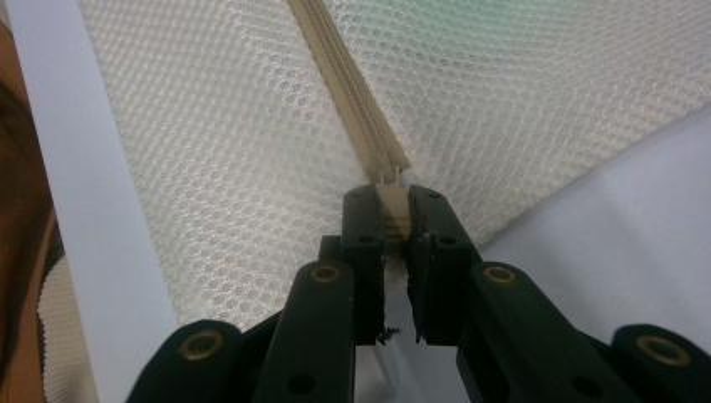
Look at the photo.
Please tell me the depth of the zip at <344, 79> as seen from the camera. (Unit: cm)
Roughly 13.5 cm from the viewpoint.
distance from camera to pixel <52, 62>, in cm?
About 14.7 cm from the camera.
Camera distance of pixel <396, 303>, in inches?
Depth: 3.9 in.
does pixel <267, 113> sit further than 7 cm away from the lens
Yes.
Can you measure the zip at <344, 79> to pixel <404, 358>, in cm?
Looks like 9.7 cm.
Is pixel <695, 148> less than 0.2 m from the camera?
Yes.
